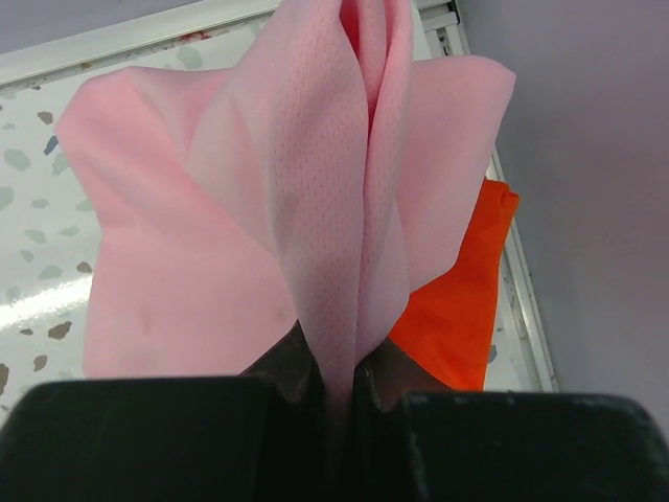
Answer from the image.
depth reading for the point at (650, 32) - 0.187 metres
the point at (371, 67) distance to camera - 0.080 metres
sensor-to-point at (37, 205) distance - 0.304 metres
